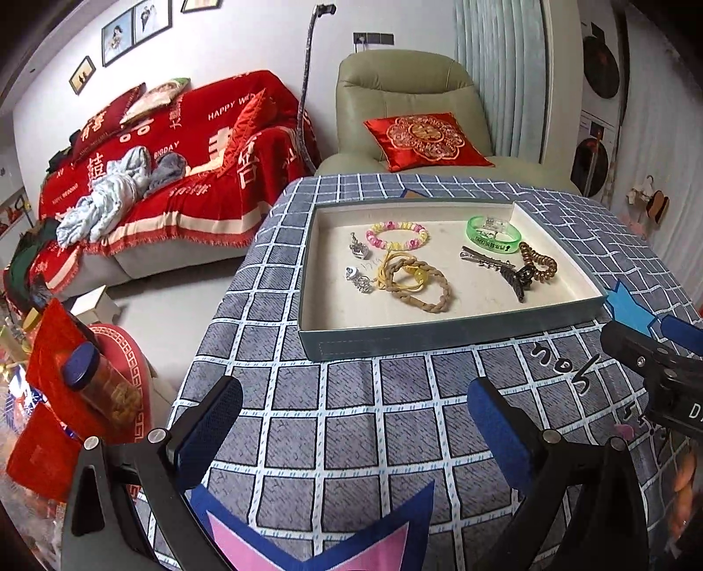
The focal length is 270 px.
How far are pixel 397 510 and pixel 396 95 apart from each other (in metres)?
1.423

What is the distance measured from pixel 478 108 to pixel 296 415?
5.101ft

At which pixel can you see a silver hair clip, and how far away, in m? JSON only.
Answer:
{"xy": [486, 259], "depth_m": 0.264}

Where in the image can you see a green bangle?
(494, 235)

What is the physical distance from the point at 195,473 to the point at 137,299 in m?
1.570

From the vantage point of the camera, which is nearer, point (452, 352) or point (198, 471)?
point (198, 471)

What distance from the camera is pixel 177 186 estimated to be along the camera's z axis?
0.957m

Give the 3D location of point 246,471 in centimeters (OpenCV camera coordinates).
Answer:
(-7.0, 11.0, 13.9)

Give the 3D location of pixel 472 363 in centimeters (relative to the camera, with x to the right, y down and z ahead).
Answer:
(8.8, 4.7, 18.7)

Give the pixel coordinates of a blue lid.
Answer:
(81, 364)

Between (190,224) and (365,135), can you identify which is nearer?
(190,224)

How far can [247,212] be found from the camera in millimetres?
847

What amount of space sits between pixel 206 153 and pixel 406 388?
62.11 inches

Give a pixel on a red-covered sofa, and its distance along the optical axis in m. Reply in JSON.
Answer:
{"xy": [176, 145], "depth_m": 1.125}

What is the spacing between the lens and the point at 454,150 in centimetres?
85.8

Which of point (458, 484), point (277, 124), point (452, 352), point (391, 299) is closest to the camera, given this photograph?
point (458, 484)

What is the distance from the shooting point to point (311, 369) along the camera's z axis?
0.197 meters

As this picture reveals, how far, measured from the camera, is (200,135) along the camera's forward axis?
113.4 cm

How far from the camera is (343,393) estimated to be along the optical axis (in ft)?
0.593

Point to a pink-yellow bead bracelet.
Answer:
(398,235)

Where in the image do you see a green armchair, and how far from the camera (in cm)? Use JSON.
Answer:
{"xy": [409, 101], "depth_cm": 101.6}

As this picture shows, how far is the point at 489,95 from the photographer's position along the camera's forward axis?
1.015 m

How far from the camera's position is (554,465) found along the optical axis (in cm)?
4.9
